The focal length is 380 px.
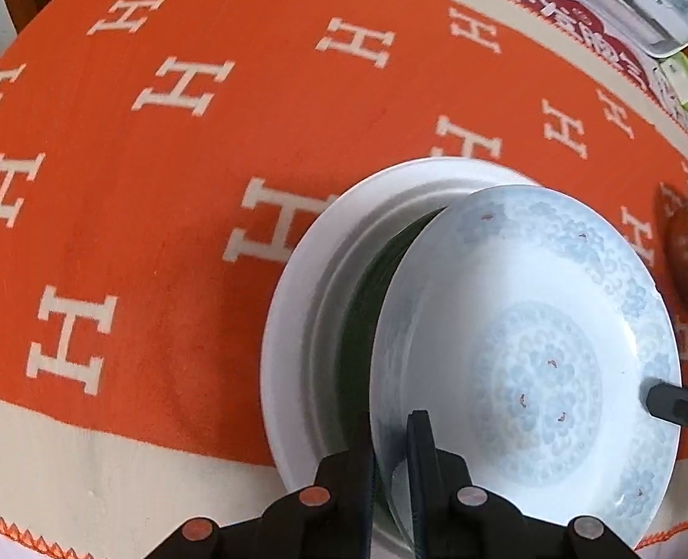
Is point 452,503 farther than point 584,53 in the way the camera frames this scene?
No

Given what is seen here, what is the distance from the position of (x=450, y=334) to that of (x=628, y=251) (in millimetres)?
110

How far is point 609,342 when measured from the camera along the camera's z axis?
0.523ft

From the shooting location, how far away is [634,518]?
11.5 centimetres

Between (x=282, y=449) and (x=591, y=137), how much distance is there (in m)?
0.330

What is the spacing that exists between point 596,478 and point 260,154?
0.236m

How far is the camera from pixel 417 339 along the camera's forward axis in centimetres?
13.6

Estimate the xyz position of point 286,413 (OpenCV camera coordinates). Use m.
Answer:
(-0.023, 0.050, 0.137)

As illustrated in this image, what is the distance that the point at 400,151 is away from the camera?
20.2 cm

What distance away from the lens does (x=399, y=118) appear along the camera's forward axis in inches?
8.23

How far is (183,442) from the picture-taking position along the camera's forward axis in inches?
5.52

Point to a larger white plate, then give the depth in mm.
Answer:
(302,304), 149 mm

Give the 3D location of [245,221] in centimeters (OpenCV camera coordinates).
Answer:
(-4.6, -2.8, 17.2)

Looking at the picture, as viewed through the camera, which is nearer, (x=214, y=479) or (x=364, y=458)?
(x=364, y=458)

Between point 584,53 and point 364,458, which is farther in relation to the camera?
point 584,53

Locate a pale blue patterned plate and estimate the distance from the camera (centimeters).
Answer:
(535,367), 14.7 centimeters

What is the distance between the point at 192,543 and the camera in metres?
0.059

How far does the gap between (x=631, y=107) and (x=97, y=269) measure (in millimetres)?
508

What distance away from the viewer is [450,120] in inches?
8.62
